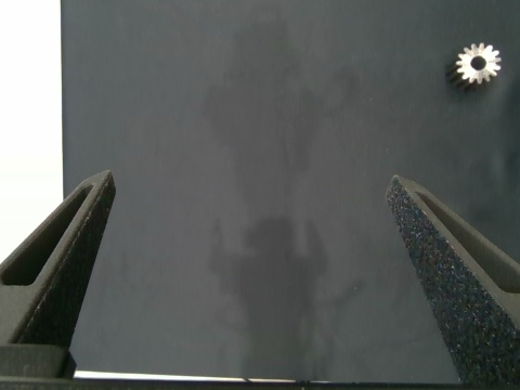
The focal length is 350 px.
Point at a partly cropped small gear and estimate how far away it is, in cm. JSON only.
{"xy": [476, 68], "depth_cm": 37.4}
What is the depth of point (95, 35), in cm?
45.3
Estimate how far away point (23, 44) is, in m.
0.471
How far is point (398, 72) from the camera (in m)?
0.399
